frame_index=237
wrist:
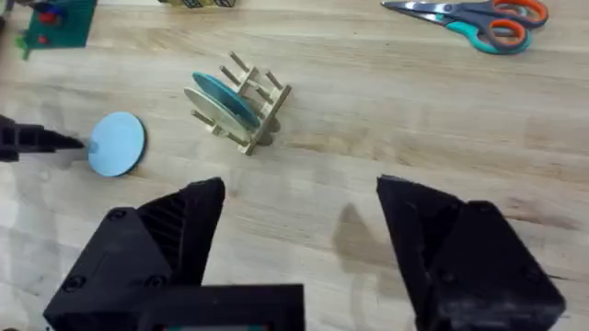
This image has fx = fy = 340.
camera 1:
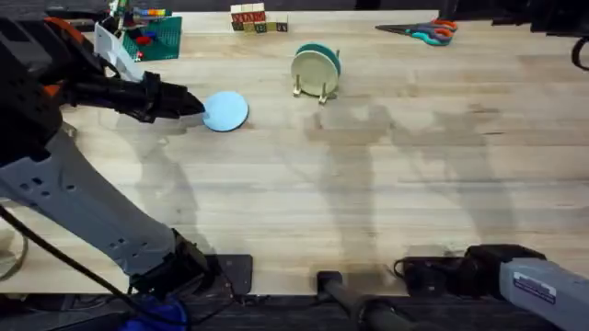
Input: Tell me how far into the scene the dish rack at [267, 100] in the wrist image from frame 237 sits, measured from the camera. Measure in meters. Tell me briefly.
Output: The depth is 0.509 metres.
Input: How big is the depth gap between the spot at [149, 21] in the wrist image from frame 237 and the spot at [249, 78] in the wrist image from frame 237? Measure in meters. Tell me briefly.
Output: Roughly 0.096 metres farther from the camera.
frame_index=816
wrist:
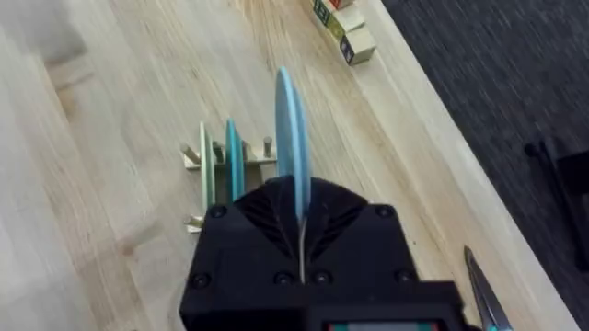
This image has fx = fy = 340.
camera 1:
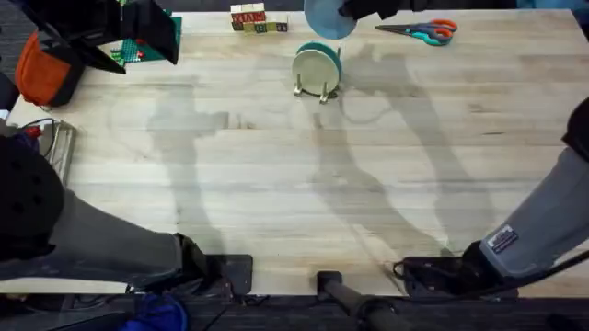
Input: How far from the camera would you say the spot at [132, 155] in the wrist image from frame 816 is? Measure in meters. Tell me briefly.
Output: It's roughly 0.370 metres from the lens.
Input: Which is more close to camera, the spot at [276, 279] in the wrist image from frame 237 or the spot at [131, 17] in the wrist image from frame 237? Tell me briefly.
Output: The spot at [276, 279] in the wrist image from frame 237 is nearer.
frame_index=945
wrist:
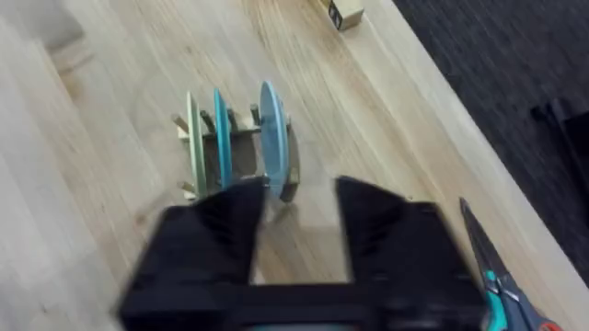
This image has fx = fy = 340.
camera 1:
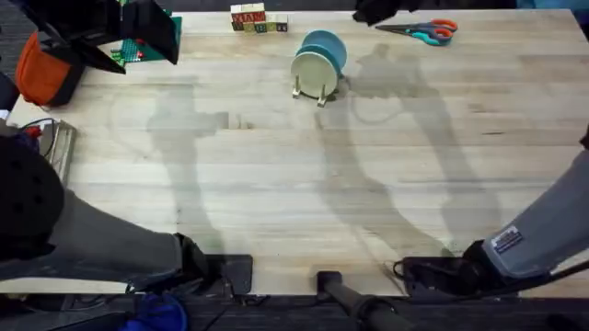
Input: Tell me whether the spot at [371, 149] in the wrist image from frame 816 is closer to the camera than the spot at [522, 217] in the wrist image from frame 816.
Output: yes
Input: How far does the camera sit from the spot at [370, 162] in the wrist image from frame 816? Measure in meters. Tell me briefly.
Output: I'd say 0.396 metres.
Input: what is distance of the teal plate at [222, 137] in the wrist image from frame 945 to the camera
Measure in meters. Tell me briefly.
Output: About 0.270 metres from the camera.
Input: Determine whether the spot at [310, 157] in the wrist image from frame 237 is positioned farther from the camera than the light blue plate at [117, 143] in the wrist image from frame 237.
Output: no
